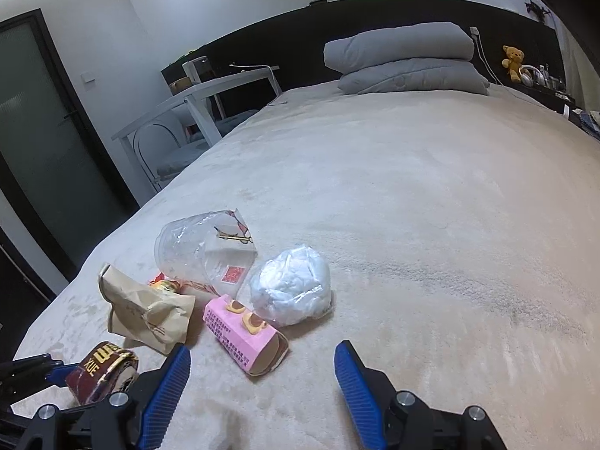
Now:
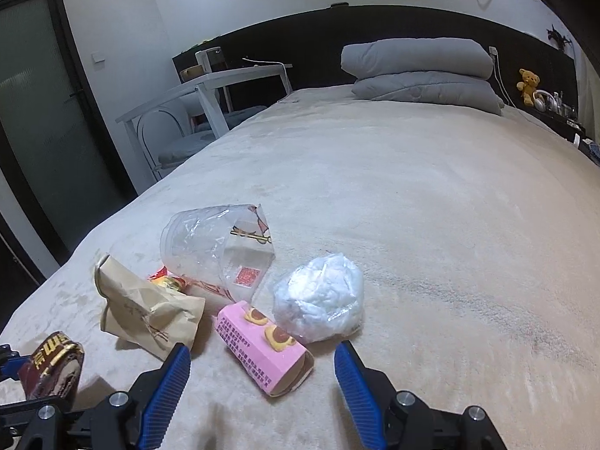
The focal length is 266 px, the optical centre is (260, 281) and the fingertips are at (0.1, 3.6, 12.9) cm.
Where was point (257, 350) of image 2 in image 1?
[236, 334]
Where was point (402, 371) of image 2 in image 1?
[370, 347]
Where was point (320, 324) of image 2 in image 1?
[288, 308]
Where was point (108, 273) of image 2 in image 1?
[110, 280]
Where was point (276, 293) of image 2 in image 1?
[252, 285]
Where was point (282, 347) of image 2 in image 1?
[256, 331]
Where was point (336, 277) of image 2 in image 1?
[299, 266]
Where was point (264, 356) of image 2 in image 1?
[243, 339]
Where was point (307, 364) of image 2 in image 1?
[282, 345]
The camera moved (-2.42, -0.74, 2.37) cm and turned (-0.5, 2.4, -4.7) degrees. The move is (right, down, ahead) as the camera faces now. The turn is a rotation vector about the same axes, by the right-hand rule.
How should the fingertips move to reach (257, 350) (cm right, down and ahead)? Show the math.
In image 1: (236, 334)
Lens distortion: small
Without the rotation = (236, 334) rotated by (0.5, -2.4, 4.7) degrees = (221, 329)
Disparity in x = 221 - 257 = -36 px
Pixels from centre = 221 - 260 = -39 px
Depth = (focal length · move right - pixels from centre · move ahead) / disparity = (266 · (-2.42) - (-39) · 2.37) / (-36) = (-643.72 - (-92.43)) / (-36) = -551.29 / (-36) = 15.3 cm
Right of the camera = (x - centre x) · depth / focal length = (257 - 260) · 15.3 / 266 = -0.2 cm
Down from the camera = (y - centre y) · depth / focal length = (350 - 281) · 15.3 / 266 = 4.0 cm
From the fingertips = (right, down, depth) - fingertips = (-0.2, 4.0, 15.3) - (0.1, 3.6, 12.9) = (-0.3, 0.4, 2.4) cm
Between the fingers? no
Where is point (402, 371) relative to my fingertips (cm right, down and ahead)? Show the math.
In image 1: (370, 347)
Lens distortion: too large to triangulate
Estimated depth ≈ 13.7 cm
Right of the camera ≈ 8.5 cm
Down from the camera ≈ 5.4 cm
From the fingertips = (right, down, depth) - fingertips = (8.5, 5.4, 13.7) - (0.1, 3.6, 12.9) = (8.4, 1.8, 0.8) cm
Between the fingers? no
